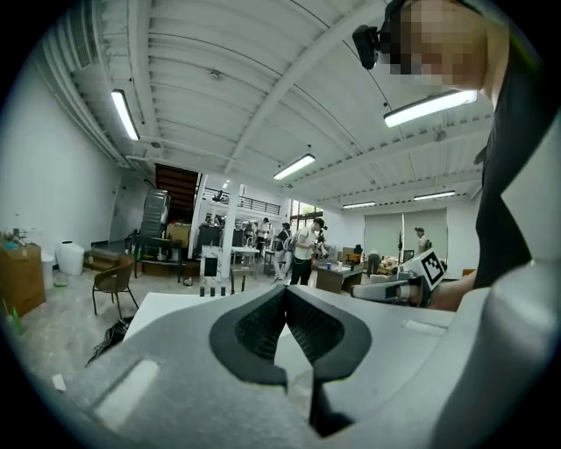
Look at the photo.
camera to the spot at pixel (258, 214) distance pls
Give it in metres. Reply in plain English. The range from the camera to the spot at pixel (258, 214) is 5.188 metres.
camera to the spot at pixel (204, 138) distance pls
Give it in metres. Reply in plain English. The range from the camera to the spot at pixel (204, 138) is 2.102 metres.
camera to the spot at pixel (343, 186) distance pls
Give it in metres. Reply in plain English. The range from the camera to the spot at pixel (343, 186) is 3.785 metres.
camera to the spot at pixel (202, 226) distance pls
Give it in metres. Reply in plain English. The range from the camera to the spot at pixel (202, 226) is 3.178 metres.
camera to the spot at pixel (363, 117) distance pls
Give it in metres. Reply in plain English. The range from the camera to the spot at pixel (363, 117) is 1.379 metres.
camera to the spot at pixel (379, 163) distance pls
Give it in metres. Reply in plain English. The range from the camera to the spot at pixel (379, 163) is 2.281 metres.
